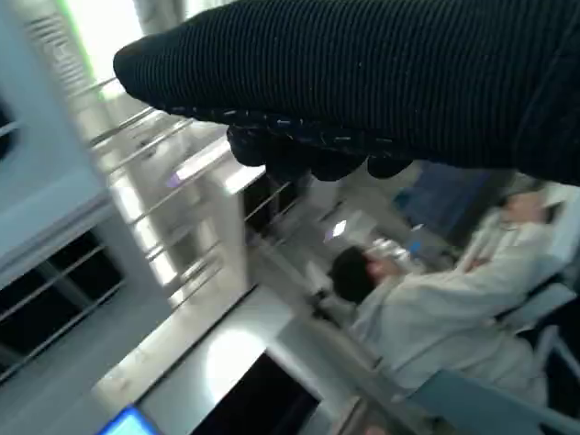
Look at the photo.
The direct distance between the seated person seen at (436, 307) and pixel (390, 305) works out to 0.13m.
The depth at the seated person seen at (436, 307) is 1.02m.
The camera is separated from pixel (407, 301) by 1.05m.
From where the picture was taken, pixel (438, 373) is about 1.05m away.
The depth of pixel (373, 323) is 1.12m.
Pixel (466, 307) sits 0.99m from the camera.
